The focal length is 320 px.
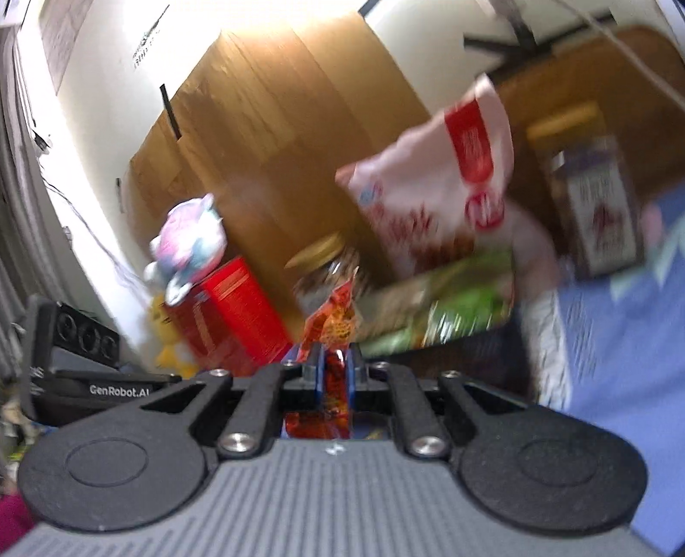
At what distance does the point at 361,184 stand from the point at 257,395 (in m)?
0.36

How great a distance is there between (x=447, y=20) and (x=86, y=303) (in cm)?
118.0

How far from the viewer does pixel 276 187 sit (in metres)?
0.50

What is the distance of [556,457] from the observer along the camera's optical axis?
1.75 inches

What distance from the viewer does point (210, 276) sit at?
502 mm

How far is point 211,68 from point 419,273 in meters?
0.47

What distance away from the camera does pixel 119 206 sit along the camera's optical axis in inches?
28.55

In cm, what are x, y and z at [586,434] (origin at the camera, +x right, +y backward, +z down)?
(5.3, -4.8, 3.4)

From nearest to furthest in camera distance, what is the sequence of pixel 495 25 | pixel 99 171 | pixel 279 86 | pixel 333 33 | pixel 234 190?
1. pixel 495 25
2. pixel 333 33
3. pixel 279 86
4. pixel 234 190
5. pixel 99 171

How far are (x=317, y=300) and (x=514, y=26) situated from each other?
44.9cm

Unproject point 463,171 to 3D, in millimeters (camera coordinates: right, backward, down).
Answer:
(129, -312, -113)

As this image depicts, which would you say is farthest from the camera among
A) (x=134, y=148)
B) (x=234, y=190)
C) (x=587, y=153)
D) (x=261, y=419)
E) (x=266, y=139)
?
(x=134, y=148)

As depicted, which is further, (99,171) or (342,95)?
(99,171)

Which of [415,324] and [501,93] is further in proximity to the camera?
[501,93]

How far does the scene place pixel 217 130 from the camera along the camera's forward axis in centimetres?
48.5

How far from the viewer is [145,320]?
0.84m

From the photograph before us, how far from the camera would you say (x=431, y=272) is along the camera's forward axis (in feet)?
1.09

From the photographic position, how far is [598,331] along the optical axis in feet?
0.66

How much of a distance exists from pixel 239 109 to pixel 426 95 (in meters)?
0.29

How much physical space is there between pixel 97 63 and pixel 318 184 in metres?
0.78

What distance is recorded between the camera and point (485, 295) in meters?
0.22

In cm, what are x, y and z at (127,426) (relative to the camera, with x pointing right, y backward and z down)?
(-4.6, -5.3, 3.2)

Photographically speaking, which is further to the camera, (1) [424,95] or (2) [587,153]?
(1) [424,95]
